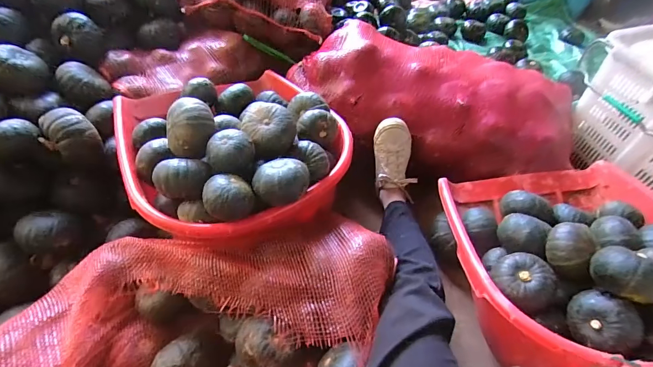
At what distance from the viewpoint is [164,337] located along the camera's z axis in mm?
640

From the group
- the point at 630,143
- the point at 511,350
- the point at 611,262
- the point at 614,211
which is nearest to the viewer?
the point at 611,262

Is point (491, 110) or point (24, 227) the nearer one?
point (24, 227)

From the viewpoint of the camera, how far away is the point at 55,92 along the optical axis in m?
0.76

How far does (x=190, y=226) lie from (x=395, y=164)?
18.26 inches

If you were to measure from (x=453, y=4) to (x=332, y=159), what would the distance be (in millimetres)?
1097

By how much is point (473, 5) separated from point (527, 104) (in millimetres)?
853

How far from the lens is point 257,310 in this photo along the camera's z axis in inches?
22.15

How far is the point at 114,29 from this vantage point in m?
0.88

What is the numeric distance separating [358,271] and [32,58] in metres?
0.79

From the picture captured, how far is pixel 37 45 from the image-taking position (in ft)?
2.54

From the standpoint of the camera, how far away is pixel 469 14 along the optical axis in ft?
4.71

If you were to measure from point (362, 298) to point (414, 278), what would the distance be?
0.310 feet

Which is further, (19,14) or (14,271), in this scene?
(19,14)

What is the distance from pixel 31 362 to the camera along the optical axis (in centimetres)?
50.9

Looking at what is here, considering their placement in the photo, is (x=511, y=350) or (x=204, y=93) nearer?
(x=511, y=350)

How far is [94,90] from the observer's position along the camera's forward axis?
766 mm

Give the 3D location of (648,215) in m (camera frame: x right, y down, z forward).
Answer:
(0.662, 0.067, 0.736)

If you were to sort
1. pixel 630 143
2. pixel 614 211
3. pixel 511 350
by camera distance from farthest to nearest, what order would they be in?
pixel 630 143 → pixel 614 211 → pixel 511 350

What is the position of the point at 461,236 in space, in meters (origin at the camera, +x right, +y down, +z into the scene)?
(0.253, 0.100, 0.668)

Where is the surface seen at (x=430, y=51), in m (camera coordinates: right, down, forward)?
(0.262, -0.331, 0.899)

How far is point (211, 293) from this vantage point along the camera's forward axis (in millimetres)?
573

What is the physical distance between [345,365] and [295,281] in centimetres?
14.3
